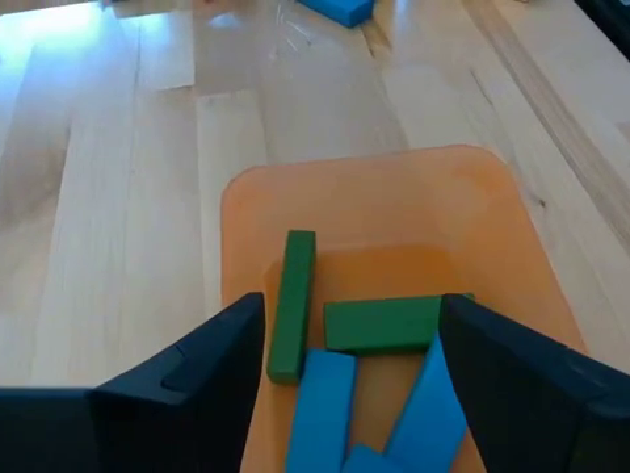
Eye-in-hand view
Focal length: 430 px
range to pixel 137,176: 0.281 metres.
camera depth of pixel 155,343: 0.220 metres.
pixel 322,202 depth estimate: 0.263 metres.
pixel 155,343 → pixel 415,221 length: 0.161 metres.
